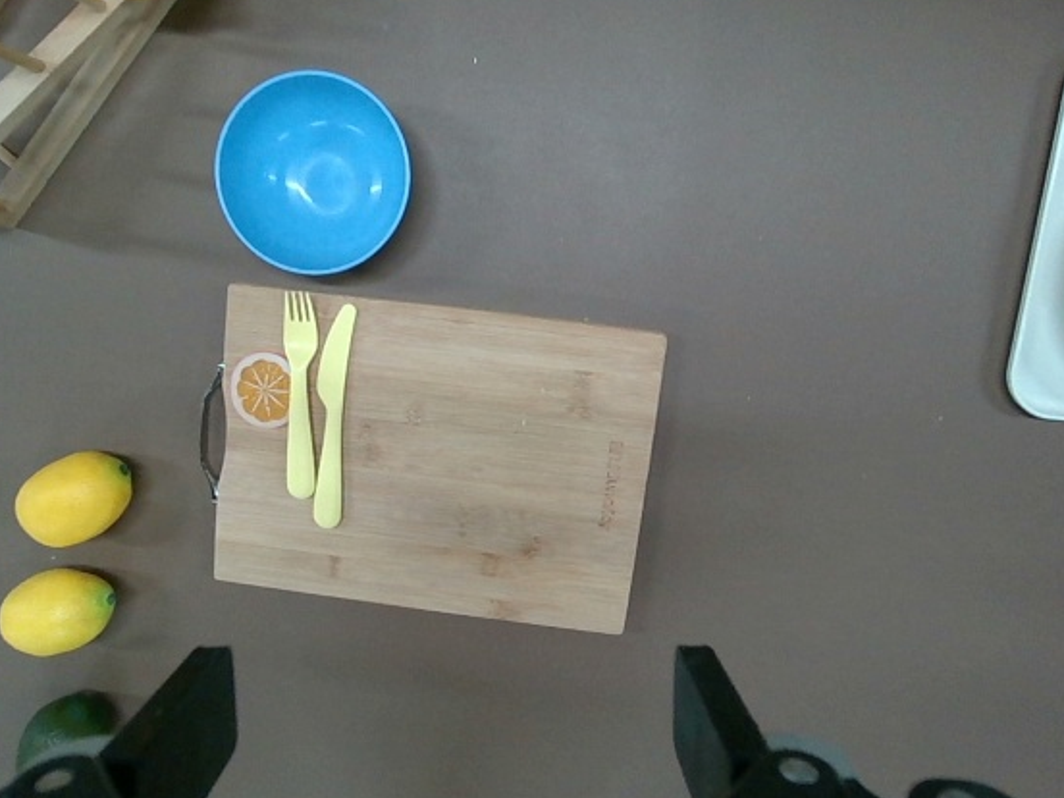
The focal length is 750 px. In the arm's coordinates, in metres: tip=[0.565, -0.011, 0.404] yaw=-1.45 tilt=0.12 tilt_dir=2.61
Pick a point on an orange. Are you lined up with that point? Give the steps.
Orange: pixel (259, 376)
Going straight down, the gripper lands at: (529, 365)
Offset right in the image ≈ -0.204 m
Offset up in the image ≈ -0.007 m
Image right, in the arm's axes = (cos(yaw), sin(yaw)) = (cos(-1.45), sin(-1.45)) = (0.121, -0.993)
Image up, in the arm's axes = (-sin(yaw), cos(yaw)) = (0.993, 0.121)
Move = offset right × image right + offset up × image up = -0.204 × (0.121, -0.993) + (-0.007) × (0.993, 0.121) = (-0.032, 0.202) m
New position = tip + move = (0.565, -0.011) + (-0.032, 0.202) = (0.533, 0.191) m
Length of the move = √((-0.032)² + 0.202²) = 0.205 m
Lined up (within 0.02 m)? 0.205 ≥ 0.02, so no
